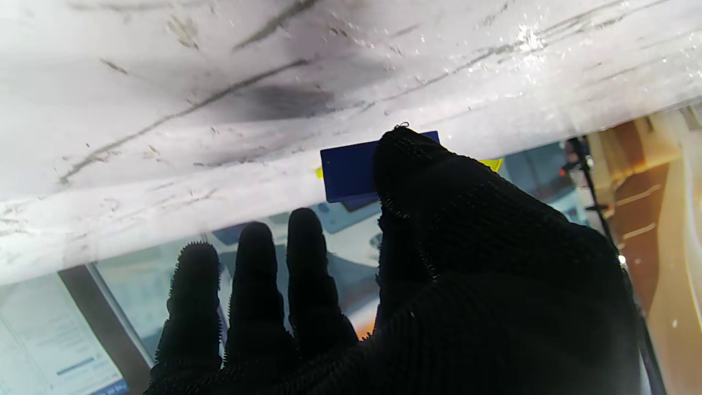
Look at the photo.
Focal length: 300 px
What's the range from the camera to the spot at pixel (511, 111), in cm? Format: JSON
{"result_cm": 22.1}
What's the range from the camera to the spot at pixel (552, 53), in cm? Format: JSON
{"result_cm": 12.5}
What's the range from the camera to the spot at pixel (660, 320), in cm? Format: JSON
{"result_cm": 101.1}
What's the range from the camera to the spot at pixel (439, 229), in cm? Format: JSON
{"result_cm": 6.7}
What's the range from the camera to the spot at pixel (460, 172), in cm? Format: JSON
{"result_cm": 7.4}
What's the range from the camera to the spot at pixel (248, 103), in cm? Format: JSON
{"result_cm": 9.1}
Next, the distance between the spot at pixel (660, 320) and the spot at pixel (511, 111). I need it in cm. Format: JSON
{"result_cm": 134.7}
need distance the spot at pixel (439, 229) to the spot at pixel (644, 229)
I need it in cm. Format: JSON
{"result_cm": 157.2}
